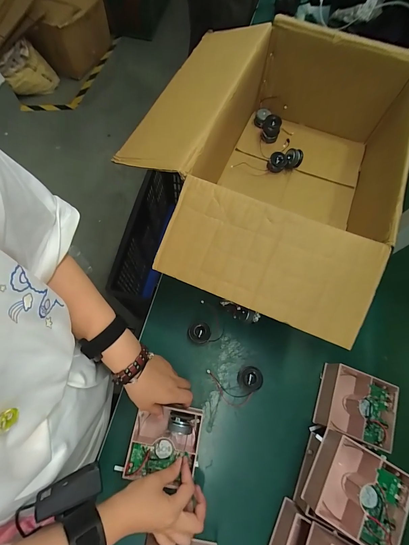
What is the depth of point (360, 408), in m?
0.423
